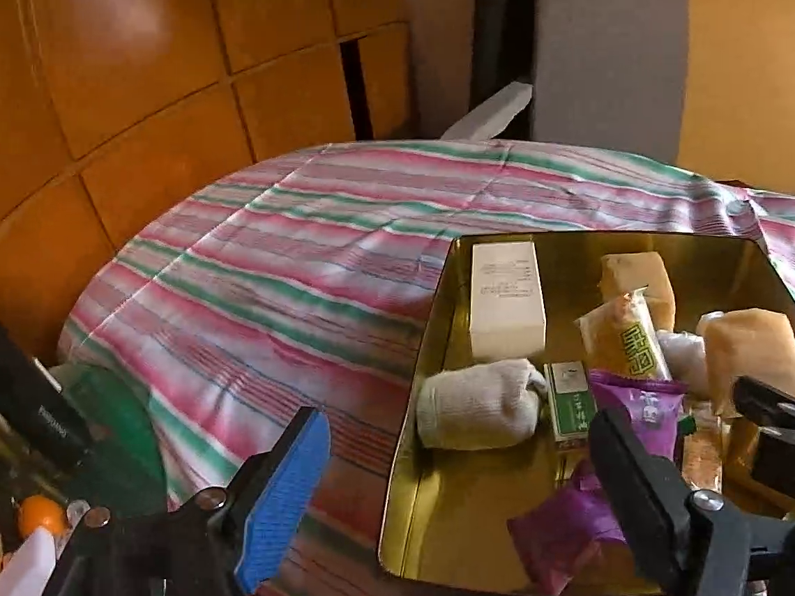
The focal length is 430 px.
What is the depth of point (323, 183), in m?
0.59
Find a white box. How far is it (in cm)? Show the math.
Pixel: (508, 300)
Opposite edges: (470, 303), (542, 298)
Span in the image = √((542 − 470)² + (303 − 298)²) = 72 px
True span ≈ 4.9 cm
Distance = focal length × true span ÷ span in the image = 430 × 4.9 ÷ 72 = 29.3 cm
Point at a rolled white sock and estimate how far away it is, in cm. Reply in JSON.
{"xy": [478, 412], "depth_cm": 23.2}
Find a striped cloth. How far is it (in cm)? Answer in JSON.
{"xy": [300, 255], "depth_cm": 45.1}
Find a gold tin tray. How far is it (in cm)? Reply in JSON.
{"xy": [461, 513], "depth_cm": 22.7}
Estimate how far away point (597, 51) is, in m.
0.86
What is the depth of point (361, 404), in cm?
29.5
